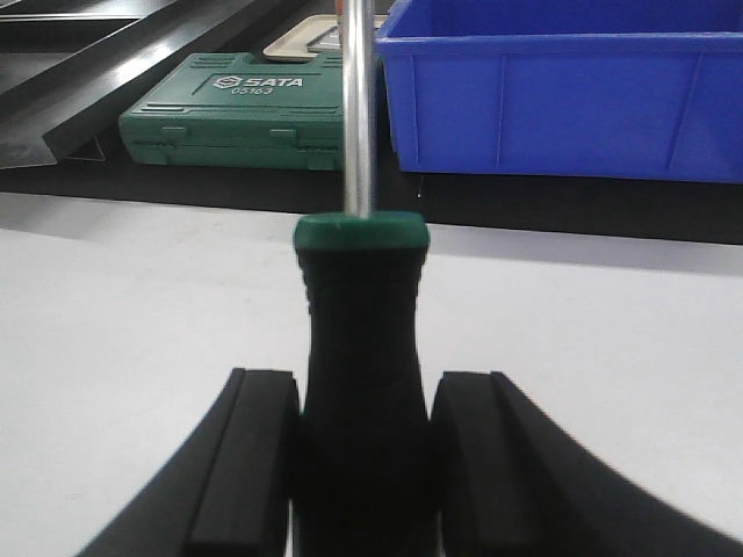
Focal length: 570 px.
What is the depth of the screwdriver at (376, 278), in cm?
9.8
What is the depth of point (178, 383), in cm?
54.9
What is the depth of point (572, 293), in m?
0.599
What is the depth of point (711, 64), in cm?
57.6
